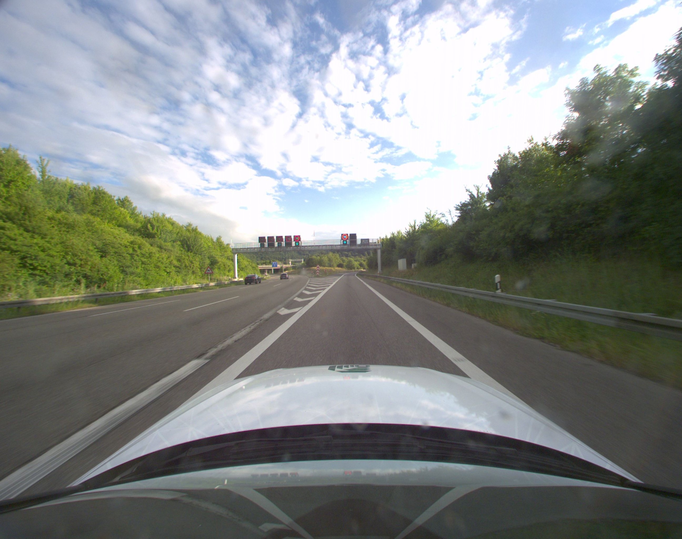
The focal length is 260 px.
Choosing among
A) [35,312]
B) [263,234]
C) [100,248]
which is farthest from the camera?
[263,234]

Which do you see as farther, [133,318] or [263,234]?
[263,234]

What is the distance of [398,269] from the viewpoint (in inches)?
1524

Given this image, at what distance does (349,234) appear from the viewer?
51961mm

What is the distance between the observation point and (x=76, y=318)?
10.1 m

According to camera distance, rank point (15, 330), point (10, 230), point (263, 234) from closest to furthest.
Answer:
point (15, 330), point (10, 230), point (263, 234)

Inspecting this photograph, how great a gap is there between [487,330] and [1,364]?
32.0ft

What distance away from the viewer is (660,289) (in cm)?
665

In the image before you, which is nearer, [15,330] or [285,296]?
[15,330]

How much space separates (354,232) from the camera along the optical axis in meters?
51.9

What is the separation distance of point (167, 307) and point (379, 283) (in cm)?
2076

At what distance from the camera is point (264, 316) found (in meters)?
8.71

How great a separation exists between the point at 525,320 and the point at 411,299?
22.9ft

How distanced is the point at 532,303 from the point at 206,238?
7392 cm

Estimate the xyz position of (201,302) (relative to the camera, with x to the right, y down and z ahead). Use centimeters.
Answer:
(-788, 188, 1393)

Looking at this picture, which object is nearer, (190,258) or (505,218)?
(505,218)

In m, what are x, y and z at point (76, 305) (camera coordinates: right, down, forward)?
(-15.30, 2.10, 14.49)

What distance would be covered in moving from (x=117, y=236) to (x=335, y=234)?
3349 cm

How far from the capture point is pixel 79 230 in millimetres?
20679

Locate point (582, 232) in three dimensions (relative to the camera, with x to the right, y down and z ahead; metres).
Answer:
(10.12, -1.50, 10.92)

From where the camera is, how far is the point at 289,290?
67.4 ft

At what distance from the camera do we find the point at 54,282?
57.3ft

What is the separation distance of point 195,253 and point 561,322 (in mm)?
45124
